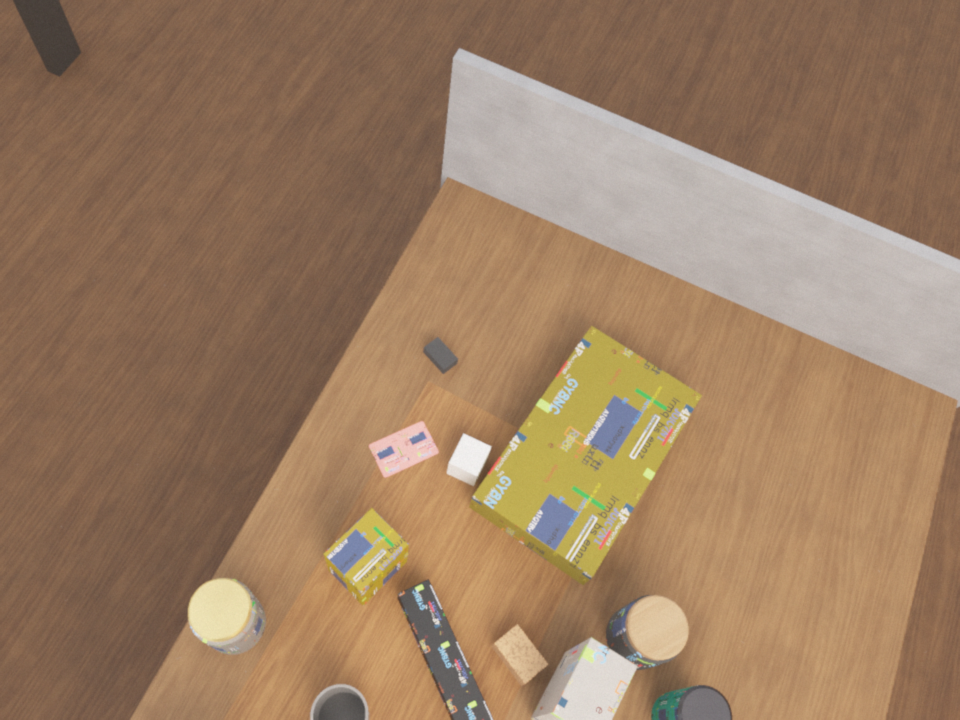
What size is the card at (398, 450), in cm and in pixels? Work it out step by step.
Real size: about 8.5 cm
Endpoints: (376, 461), (430, 436)
Apparent size = sqrt((430 - 376)^2 + (461 - 436)^2) = 60 px
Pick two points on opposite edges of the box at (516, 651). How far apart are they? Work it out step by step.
Real size: about 6.1 cm
Endpoints: (504, 635), (534, 675)
Apparent size = sqrt((534 - 504)^2 + (675 - 635)^2) = 50 px
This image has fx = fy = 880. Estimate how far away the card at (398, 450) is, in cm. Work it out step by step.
Depth = focal length * real size / apparent size = 880 * 8.5 / 60 = 124.7 cm
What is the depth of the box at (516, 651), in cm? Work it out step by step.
Depth = focal length * real size / apparent size = 880 * 6.1 / 50 = 107.4 cm
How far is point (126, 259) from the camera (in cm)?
209.2
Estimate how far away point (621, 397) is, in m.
1.258
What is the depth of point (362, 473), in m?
1.240
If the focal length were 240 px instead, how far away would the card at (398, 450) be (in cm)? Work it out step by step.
Depth = focal length * real size / apparent size = 240 * 8.5 / 60 = 34.0 cm
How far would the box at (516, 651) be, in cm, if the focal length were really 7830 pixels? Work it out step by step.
Depth = focal length * real size / apparent size = 7830 * 6.1 / 50 = 955.3 cm
